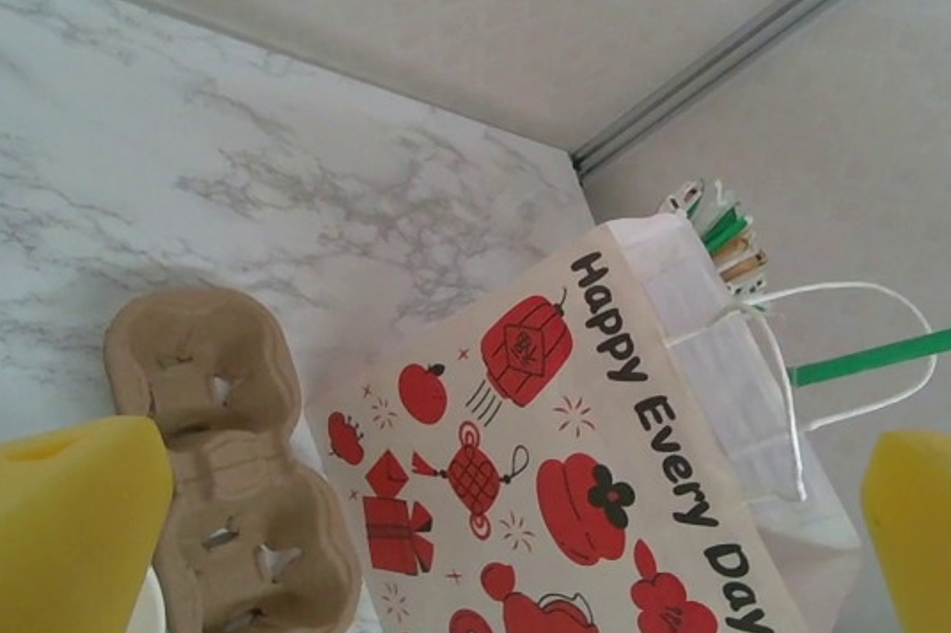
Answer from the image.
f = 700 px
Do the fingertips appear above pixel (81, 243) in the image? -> no
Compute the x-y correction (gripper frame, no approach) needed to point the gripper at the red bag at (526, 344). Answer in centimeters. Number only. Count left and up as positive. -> [-0.3, -15.4]
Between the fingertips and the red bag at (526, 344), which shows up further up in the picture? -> the red bag at (526, 344)
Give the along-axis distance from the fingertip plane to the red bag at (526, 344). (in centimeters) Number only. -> 22.4
